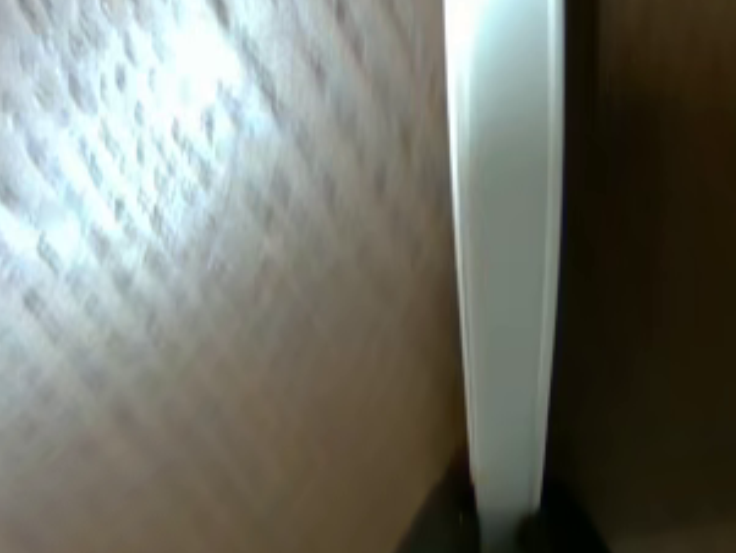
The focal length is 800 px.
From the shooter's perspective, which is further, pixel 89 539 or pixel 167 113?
pixel 89 539

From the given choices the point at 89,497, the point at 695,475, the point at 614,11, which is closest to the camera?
the point at 614,11

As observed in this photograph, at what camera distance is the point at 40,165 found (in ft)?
0.27

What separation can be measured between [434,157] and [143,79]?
1.07 inches

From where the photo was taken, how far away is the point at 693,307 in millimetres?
76

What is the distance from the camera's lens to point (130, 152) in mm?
80

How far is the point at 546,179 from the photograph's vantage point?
0.07m

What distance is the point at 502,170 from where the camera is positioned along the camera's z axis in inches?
2.75

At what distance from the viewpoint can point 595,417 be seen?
8.6 cm

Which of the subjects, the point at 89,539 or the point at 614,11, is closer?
the point at 614,11

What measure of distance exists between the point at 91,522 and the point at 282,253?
0.05m

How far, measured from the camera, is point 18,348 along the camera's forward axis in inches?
3.78

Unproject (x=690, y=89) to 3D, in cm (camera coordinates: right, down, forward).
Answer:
(2.8, -1.6, 6.5)

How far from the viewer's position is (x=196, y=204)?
8.1 centimetres

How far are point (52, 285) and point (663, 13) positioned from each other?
0.222 feet

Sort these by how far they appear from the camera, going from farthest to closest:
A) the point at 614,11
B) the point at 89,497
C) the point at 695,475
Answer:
the point at 89,497
the point at 695,475
the point at 614,11

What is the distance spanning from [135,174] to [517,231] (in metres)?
0.04

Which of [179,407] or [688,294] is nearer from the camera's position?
[688,294]

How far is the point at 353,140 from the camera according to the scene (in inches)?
2.90

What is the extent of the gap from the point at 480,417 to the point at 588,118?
34mm

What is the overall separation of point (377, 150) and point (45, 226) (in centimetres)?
3.6

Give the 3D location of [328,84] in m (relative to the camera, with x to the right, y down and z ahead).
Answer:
(-0.003, -0.017, 0.071)

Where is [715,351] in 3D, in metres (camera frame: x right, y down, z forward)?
(0.036, 0.008, 0.078)
